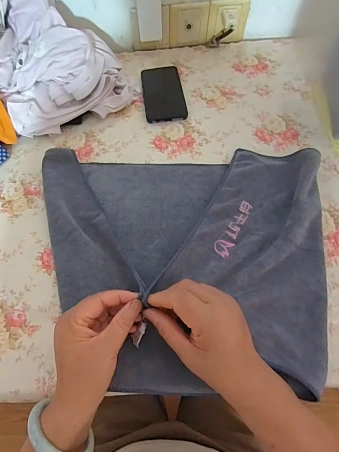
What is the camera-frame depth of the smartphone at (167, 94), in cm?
55.6
